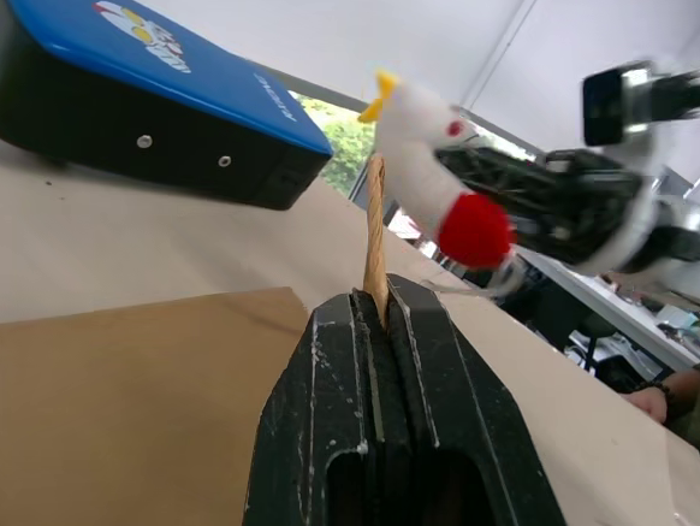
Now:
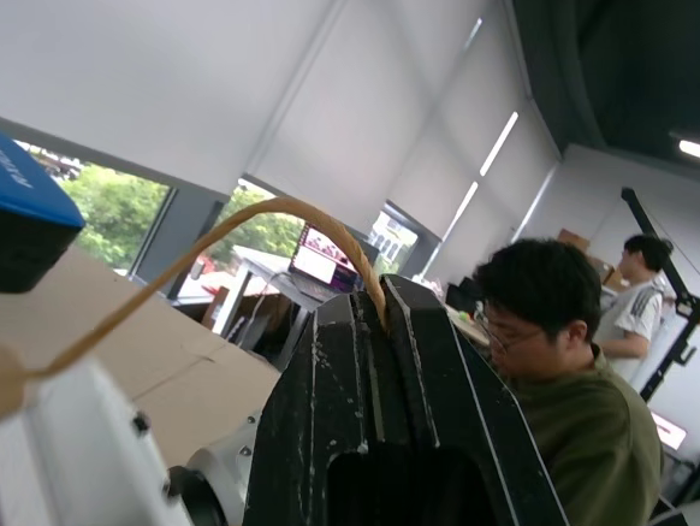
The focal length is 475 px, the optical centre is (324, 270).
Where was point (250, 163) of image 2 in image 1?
[468, 97]
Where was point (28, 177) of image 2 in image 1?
[293, 113]
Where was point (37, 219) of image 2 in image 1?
[300, 147]
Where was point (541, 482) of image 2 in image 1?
on the gripper
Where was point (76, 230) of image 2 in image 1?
[326, 158]
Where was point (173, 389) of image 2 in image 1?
hidden
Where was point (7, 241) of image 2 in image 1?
[278, 165]
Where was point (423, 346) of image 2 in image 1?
on the gripper
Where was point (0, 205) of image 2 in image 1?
[276, 134]
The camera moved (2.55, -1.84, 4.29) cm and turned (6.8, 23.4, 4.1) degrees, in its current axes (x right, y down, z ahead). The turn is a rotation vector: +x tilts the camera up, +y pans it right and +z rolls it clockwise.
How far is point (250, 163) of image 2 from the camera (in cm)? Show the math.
Match in image 1: (468, 97)
Lens distortion: small
Without the rotation = (468, 97) rotated by (-6.8, -23.4, -4.1) degrees = (258, 161)
Shift in x = 258 − 250 = 8 px, too small to triangulate
Depth ≈ 148.0 cm
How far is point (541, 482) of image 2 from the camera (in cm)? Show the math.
Match in image 1: it moves with the camera, so can't triangulate
Depth ≈ 5.6 cm
